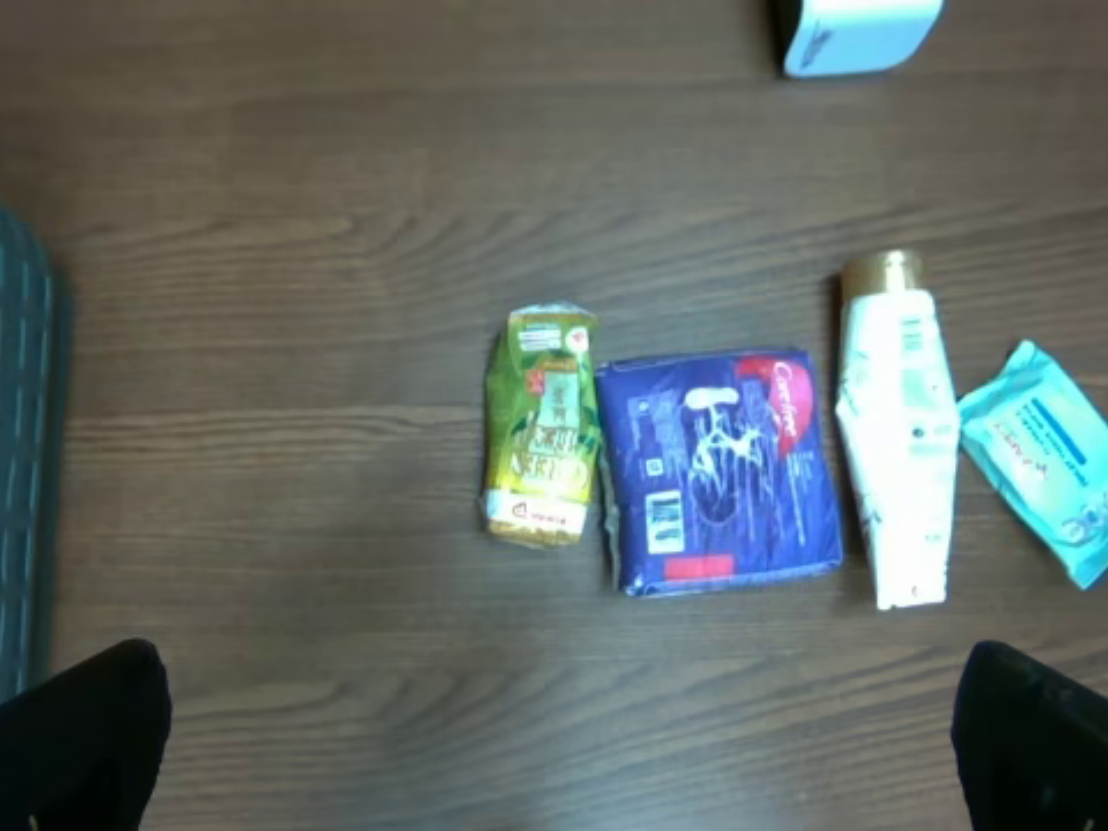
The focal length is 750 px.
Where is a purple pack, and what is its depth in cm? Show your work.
Position in the image: (721, 492)
Opposite edges: (710, 355), (729, 588)
Size in the image = sqrt((729 - 710)**2 + (588 - 355)**2) = 234 px
Real size ~ 12.7 cm
Distance from the camera = focal length * real size / size in the image = 750 * 12.7 / 234 = 40.7 cm
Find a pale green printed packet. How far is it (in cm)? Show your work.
Position in the image: (1049, 453)
Opposite edges: (1010, 505), (1105, 421)
Size in the image = sqrt((1105 - 1010)**2 + (505 - 421)**2) = 127 px
Real size ~ 7.5 cm
Distance from the camera = focal length * real size / size in the image = 750 * 7.5 / 127 = 44.3 cm
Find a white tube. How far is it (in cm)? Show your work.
Position in the image: (896, 391)
Opposite edges: (864, 259), (938, 600)
Size in the image = sqrt((938 - 864)**2 + (600 - 259)**2) = 349 px
Real size ~ 20.7 cm
Distance from the camera = focal length * real size / size in the image = 750 * 20.7 / 349 = 44.5 cm
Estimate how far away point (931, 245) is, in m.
0.491
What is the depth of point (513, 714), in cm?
44.0
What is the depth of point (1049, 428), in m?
0.451
